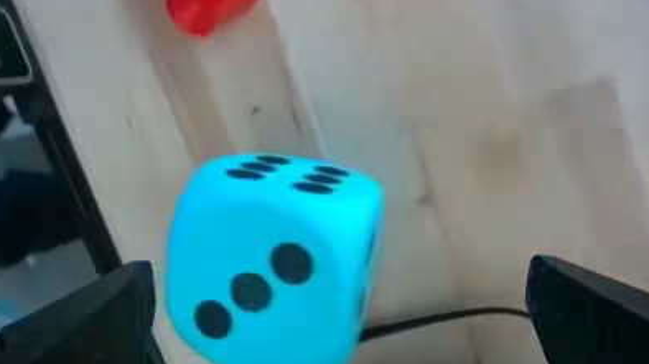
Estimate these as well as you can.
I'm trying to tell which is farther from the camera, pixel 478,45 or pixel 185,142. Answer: pixel 185,142
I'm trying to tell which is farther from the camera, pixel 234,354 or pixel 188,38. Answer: pixel 188,38
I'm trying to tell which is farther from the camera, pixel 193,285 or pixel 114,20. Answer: pixel 114,20
